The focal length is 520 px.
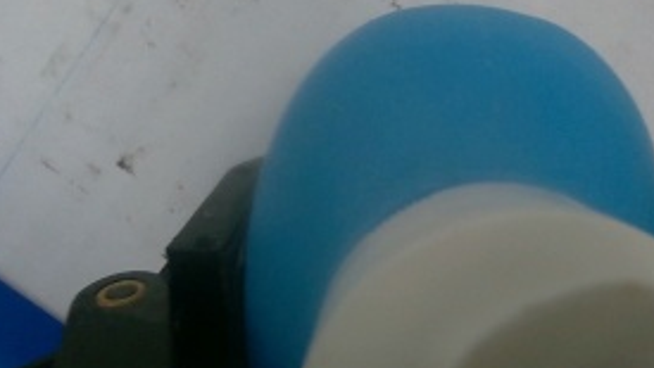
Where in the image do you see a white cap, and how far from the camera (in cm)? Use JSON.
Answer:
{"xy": [538, 347], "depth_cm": 5.7}

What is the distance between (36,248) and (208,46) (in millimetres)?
116

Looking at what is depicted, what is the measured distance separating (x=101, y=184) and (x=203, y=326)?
0.161 metres

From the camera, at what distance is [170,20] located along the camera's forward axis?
0.216m

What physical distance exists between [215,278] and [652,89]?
0.670 feet

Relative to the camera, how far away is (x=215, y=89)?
0.220 m

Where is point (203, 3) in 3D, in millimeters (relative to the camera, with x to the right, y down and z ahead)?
(-50, -75, 214)

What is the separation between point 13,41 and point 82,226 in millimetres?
82

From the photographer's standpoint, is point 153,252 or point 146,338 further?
point 153,252

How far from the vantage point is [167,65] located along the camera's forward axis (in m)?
0.220

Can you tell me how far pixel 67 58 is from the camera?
222 mm

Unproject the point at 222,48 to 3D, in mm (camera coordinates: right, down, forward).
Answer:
(-43, -56, 217)

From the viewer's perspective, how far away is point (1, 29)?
223 mm

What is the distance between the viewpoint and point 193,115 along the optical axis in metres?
0.222

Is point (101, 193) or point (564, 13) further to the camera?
point (101, 193)

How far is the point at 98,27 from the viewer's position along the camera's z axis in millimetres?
219

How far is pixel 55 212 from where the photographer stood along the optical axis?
0.234 metres

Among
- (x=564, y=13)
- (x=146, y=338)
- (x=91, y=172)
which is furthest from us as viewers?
(x=91, y=172)
